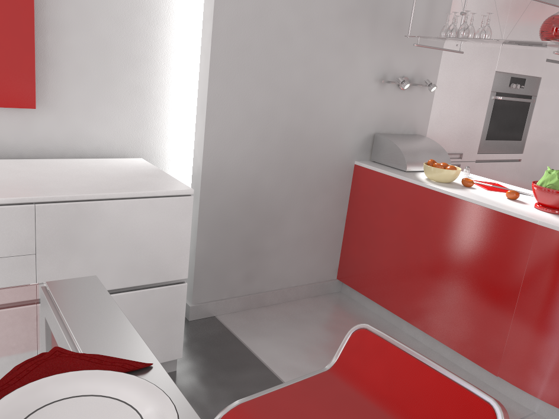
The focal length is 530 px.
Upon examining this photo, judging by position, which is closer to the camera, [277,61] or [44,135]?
[44,135]

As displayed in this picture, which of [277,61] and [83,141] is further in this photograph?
[277,61]

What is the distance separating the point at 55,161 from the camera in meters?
2.33

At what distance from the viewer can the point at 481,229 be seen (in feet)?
8.35

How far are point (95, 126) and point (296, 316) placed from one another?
1.53 metres

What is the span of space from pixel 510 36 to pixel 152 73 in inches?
102

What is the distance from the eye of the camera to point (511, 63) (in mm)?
3831

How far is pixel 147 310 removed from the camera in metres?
2.18

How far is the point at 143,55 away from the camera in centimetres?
255

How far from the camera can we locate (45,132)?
94.4 inches

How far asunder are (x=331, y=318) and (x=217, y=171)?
112cm

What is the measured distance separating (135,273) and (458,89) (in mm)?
2558

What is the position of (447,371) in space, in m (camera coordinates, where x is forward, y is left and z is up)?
(1.07, -0.34, -0.33)

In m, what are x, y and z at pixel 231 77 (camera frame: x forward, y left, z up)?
(2.61, 0.24, 0.66)

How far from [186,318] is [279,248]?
2.21 feet

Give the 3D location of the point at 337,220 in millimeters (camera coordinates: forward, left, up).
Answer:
(3305, -363, -69)

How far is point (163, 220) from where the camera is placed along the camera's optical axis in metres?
2.10

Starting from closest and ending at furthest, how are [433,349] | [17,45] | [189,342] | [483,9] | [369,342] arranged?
[369,342], [17,45], [189,342], [433,349], [483,9]

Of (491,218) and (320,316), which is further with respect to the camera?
(320,316)

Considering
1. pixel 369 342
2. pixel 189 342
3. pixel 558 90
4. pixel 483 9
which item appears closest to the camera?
pixel 369 342

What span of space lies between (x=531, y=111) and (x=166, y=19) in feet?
9.81

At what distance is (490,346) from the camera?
2541 mm

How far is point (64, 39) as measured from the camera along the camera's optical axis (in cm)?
233
